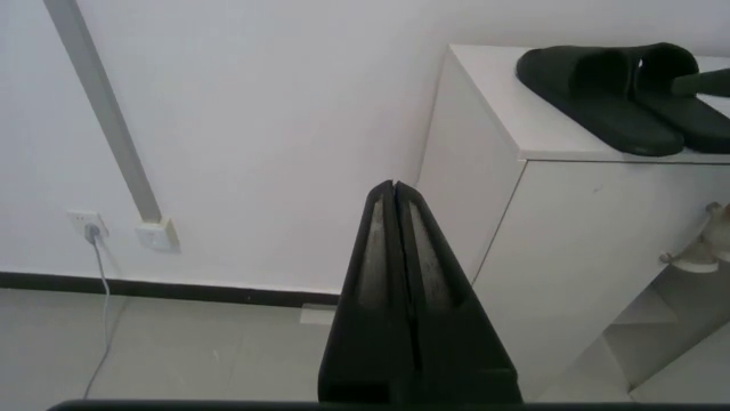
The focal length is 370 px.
Q: what is distance between the slippers @ (603,85) and the socket @ (82,220)
A: 80.5 cm B: 120.4 cm
A: A
Q: what is distance between point (481,123) and point (380,63)
A: 62.2 cm B: 21.7 cm C: 36.7 cm
A: B
Q: what is distance between point (557,31) and point (238,202)
A: 36.2 cm B: 52.5 cm
A: B
Q: what is distance between point (46,362) and point (205,95)
A: 30.5 cm B: 63.3 cm C: 131.5 cm D: 14.7 cm
A: B
Q: Guess how far the socket @ (82,220) is from the lens.
A: 106.0 cm B: 67.0 cm
A: B
